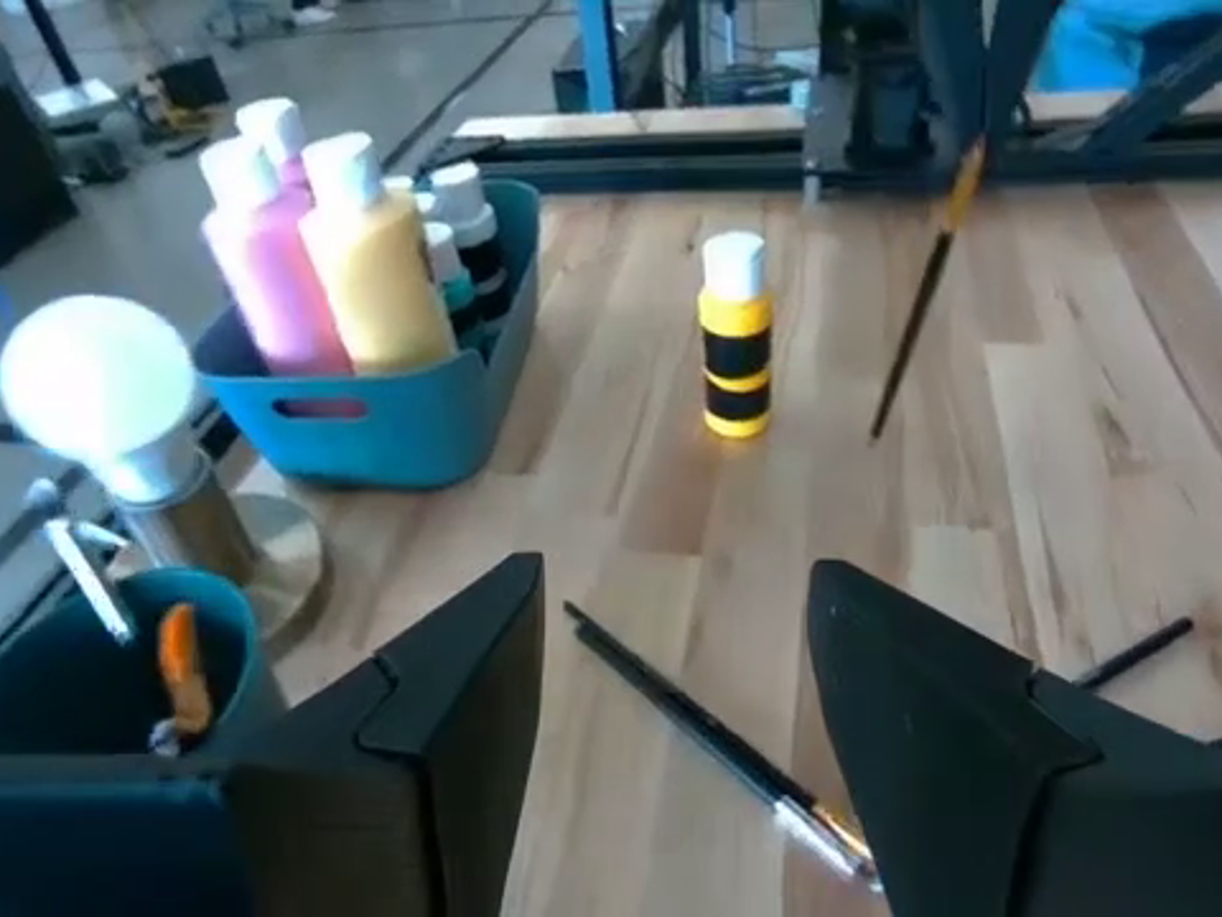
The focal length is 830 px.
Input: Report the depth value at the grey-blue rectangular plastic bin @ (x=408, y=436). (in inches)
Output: 15.2 inches
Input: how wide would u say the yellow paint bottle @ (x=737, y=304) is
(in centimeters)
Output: 3.1 centimeters
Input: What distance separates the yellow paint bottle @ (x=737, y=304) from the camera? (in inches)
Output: 14.6 inches
